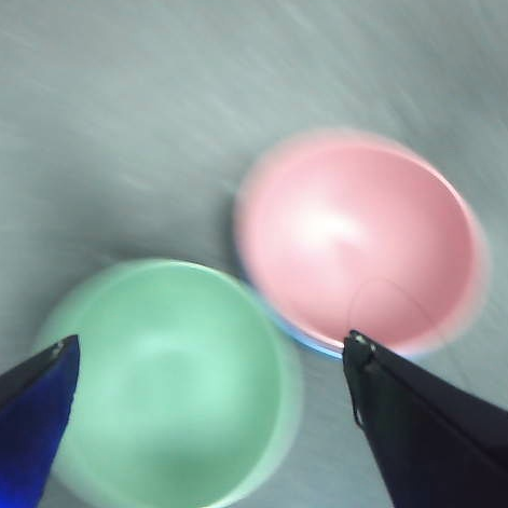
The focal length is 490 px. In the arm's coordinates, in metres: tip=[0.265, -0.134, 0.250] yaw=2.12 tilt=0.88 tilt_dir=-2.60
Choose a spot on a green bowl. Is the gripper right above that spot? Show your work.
Green bowl: pixel (187, 404)
Where the gripper would land: (212, 454)
Error right in the image ≈ -0.018 m
Error up in the image ≈ 0.037 m
Image right, in the arm's axes = (cos(yaw), sin(yaw)) = (cos(2.12), sin(2.12)) = (-0.522, 0.853)
Image up, in the arm's axes = (-sin(yaw), cos(yaw)) = (-0.853, -0.522)
Move = error right × image right + error up × image up = -0.018 × (-0.522, 0.853) + 0.037 × (-0.853, -0.522) = (-0.022, -0.035) m
Goal = tip + move = (0.265, -0.134) + (-0.022, -0.035) = (0.243, -0.169) m
Length of the move = √((-0.022)² + (-0.035)²) = 0.041 m
Lined up (within 0.02 m)? 0.041 ≥ 0.02, so no
